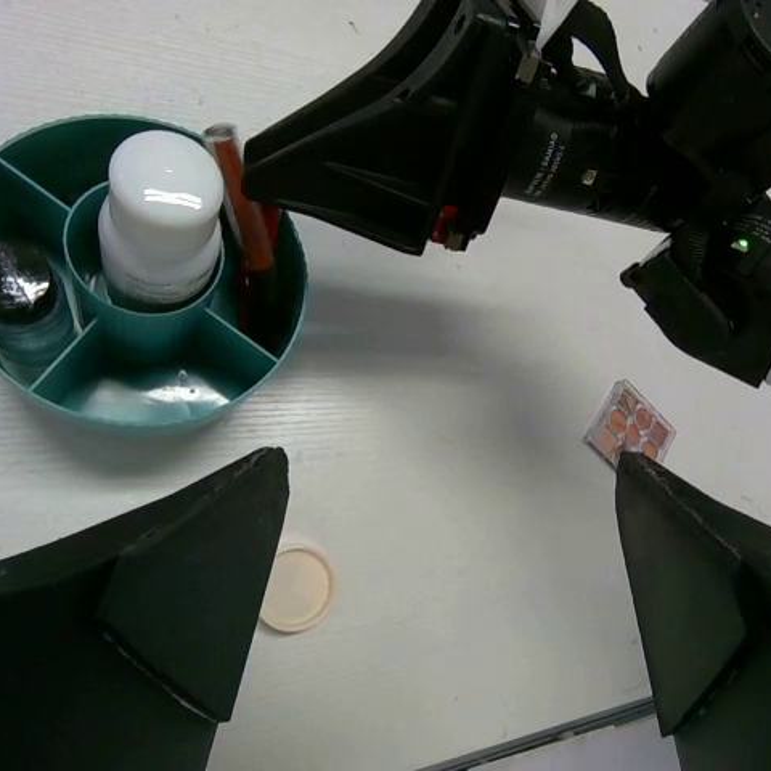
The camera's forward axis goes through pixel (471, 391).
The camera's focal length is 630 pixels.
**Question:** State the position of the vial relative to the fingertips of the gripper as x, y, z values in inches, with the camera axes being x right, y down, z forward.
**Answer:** (-6.8, -2.2, 3.6)

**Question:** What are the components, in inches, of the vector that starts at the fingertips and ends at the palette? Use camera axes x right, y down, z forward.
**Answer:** (5.5, 0.6, 15.0)

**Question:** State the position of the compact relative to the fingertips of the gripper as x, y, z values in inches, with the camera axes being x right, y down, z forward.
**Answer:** (-3.9, 3.9, 8.8)

